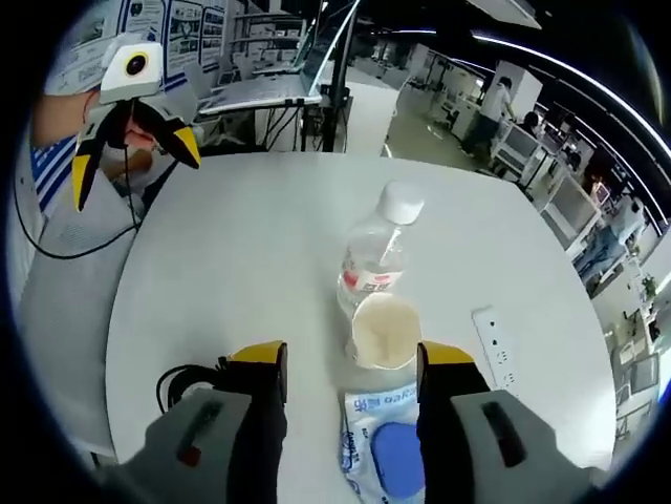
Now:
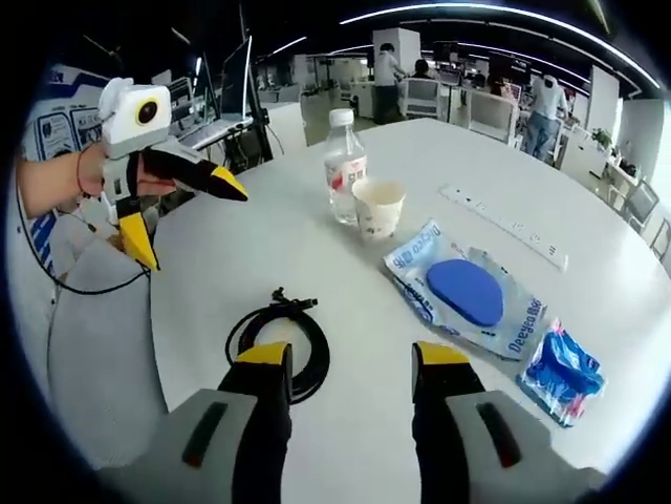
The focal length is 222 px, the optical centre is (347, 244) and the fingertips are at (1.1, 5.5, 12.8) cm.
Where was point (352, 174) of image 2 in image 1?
[372, 285]
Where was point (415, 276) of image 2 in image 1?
[365, 426]
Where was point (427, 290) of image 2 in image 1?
[366, 443]
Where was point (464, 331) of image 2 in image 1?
[368, 492]
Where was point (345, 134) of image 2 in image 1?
[392, 232]
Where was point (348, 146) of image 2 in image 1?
[387, 250]
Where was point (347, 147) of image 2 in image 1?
[386, 249]
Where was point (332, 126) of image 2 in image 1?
[384, 216]
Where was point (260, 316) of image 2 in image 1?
[187, 373]
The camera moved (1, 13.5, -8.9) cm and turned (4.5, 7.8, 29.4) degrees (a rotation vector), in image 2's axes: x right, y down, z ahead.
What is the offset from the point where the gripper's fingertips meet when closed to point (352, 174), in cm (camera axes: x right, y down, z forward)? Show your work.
In image 1: (372, 285)
Lens distortion: small
With the camera's turn undone = (372, 285) rotated by (-4.5, -7.8, -29.4) degrees = (364, 292)
Shift in y = 292 − 174 = 118 px
Pixels from centre = 292 − 244 = 48 px
Depth = (focal length × move down − pixels from centre × move ahead) / shift = (222 × 13.5 − 48 × (-8.9)) / 118 = (2997 − (-427.2)) / 118 = 3424.2 / 118 = 29.0 cm
Right of the camera ≈ 0.8 cm
Down from the camera ≈ -9.5 cm
From the fingertips = (right, down, depth) − fingertips = (0.8, -9.5, 29.0) − (1.1, 5.5, 12.8) = (-0.3, -15.0, 16.2) cm
Is that point where the fingertips would close? no
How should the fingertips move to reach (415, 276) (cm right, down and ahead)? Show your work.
In image 1: (365, 426)
Lens distortion: too large to triangulate
Depth by eye ≈ 25.2 cm
Right of the camera ≈ 8.1 cm
Down from the camera ≈ 3.8 cm
From the fingertips = (right, down, depth) − fingertips = (8.1, 3.8, 25.2) − (1.1, 5.5, 12.8) = (7.0, -1.7, 12.4) cm
Is that point where the fingertips would close? no
